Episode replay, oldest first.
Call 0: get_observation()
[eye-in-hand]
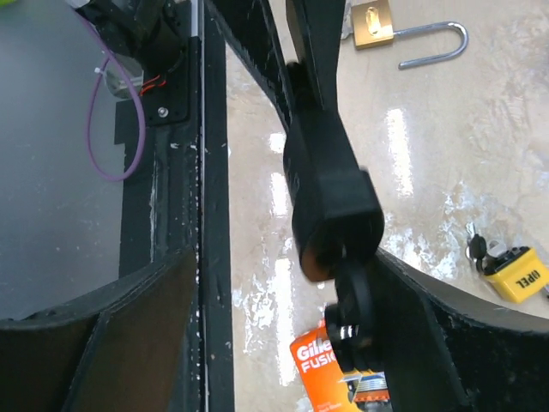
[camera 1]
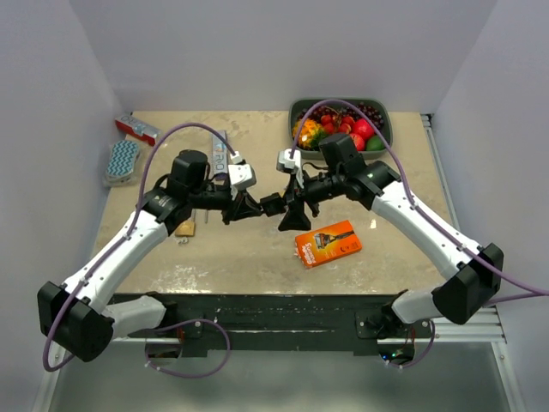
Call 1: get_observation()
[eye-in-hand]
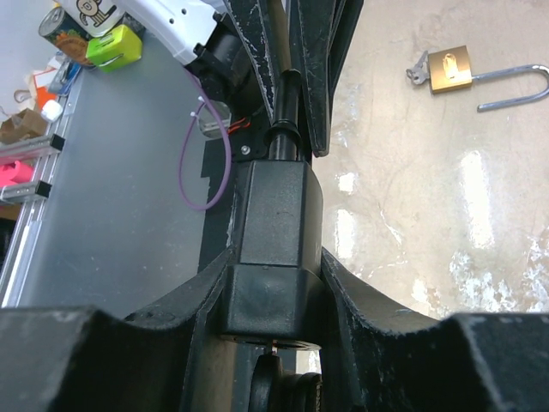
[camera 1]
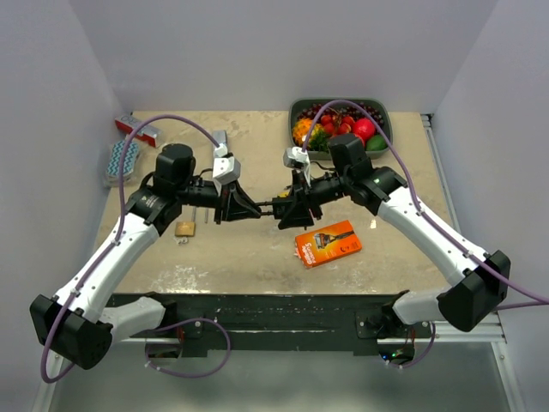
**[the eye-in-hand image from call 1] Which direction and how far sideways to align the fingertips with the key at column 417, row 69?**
181 mm to the right

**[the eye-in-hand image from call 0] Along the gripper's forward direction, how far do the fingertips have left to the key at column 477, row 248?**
100 mm

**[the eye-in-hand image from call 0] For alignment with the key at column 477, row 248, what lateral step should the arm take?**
194 mm to the right

